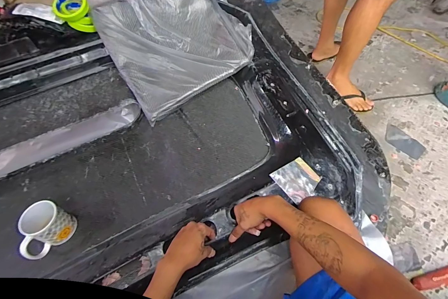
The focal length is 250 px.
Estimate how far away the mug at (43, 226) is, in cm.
60.8
